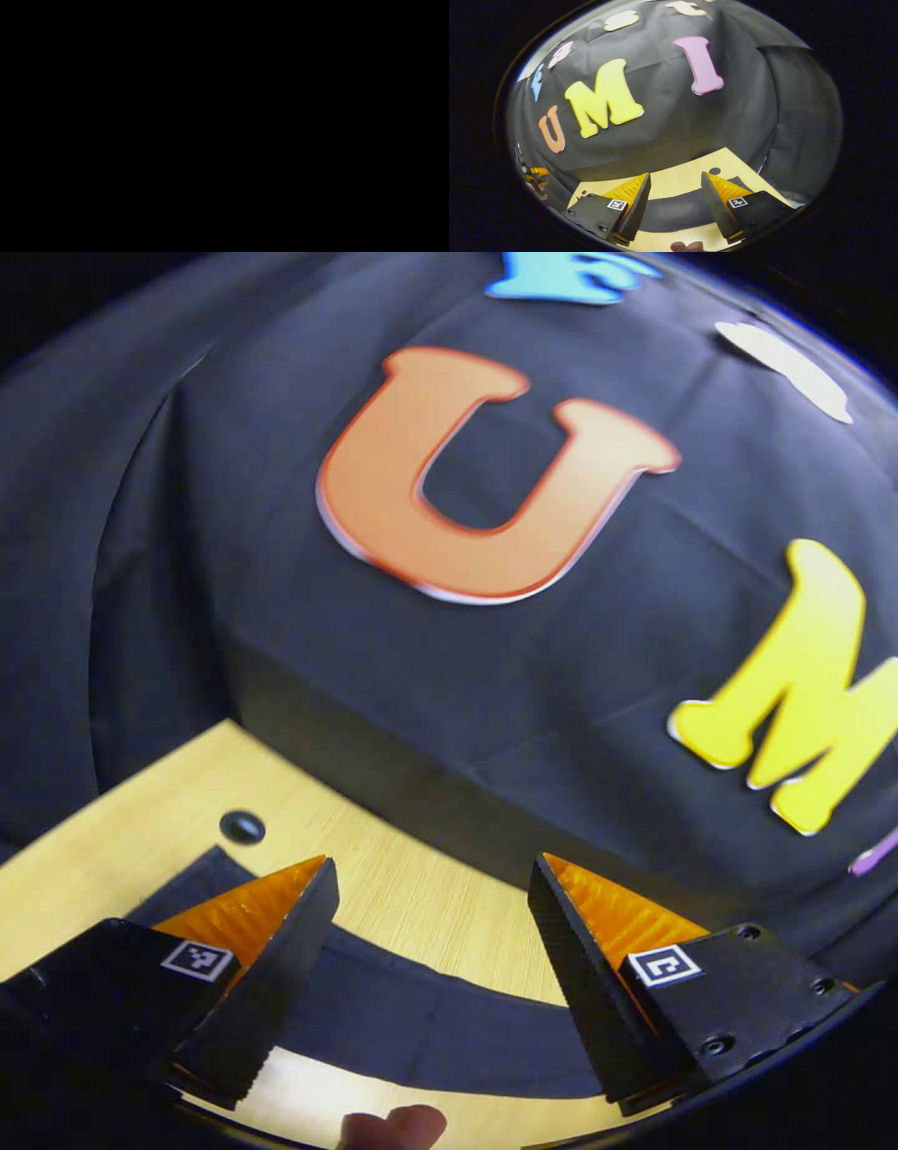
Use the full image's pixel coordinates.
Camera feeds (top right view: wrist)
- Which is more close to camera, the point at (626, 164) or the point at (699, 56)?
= point at (699, 56)
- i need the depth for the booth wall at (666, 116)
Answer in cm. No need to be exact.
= 45
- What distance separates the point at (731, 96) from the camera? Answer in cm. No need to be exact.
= 46
